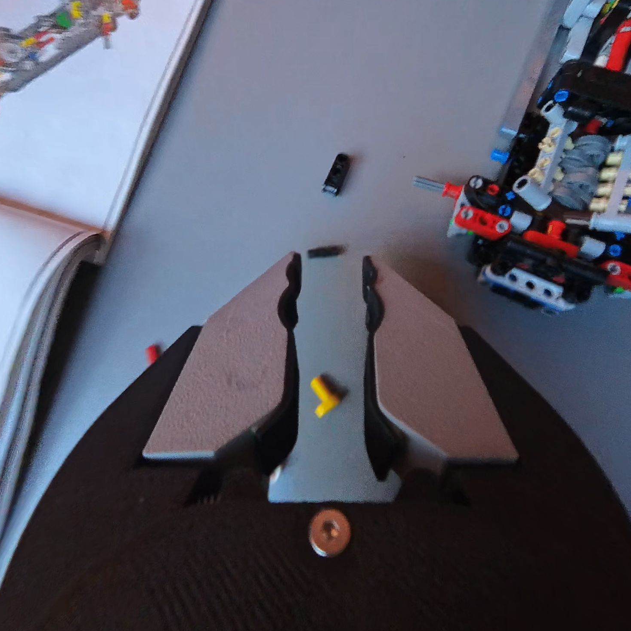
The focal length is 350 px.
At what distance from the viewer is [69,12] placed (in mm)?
216

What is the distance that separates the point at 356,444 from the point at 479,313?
88 mm

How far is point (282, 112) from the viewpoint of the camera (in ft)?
0.642

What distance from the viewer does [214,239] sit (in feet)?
0.624

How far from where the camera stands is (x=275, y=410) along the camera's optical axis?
7.4cm

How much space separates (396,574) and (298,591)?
13 mm

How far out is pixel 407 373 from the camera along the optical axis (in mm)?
80

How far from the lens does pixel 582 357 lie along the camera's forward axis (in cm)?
16.1

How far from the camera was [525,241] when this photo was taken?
137mm

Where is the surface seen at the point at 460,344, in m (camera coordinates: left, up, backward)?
(-0.037, -0.007, -0.087)

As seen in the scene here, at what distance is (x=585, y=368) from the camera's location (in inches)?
6.30

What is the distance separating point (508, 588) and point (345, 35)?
0.257m

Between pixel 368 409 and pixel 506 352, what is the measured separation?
12.0 cm

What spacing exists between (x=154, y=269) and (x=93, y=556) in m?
0.159

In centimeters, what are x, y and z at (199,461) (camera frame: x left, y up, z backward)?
(2.1, -2.6, -6.7)

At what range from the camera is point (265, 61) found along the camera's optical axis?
0.661ft

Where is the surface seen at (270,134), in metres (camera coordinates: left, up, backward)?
(0.025, 0.106, -0.195)

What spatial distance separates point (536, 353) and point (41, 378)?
0.250 m
